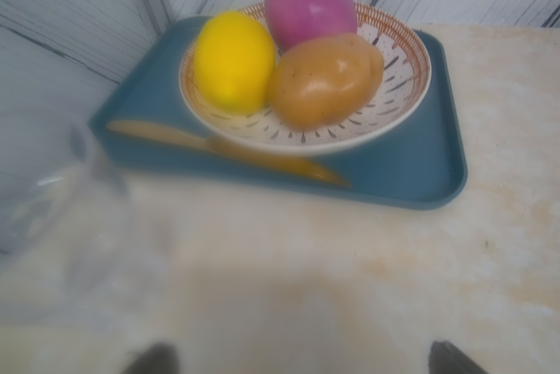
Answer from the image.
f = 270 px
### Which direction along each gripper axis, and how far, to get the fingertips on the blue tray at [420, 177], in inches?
The move is 3.6 inches right, 0.5 inches up and 4.6 inches forward.

